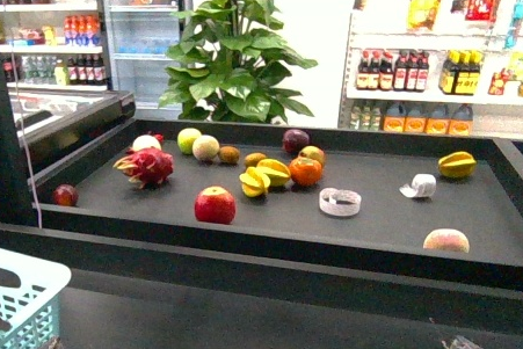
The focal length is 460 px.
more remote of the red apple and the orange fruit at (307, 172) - The orange fruit
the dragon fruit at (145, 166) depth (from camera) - 1.198 m
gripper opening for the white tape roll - 0.094 m
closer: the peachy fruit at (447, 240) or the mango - The peachy fruit
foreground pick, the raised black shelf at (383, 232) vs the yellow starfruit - The raised black shelf
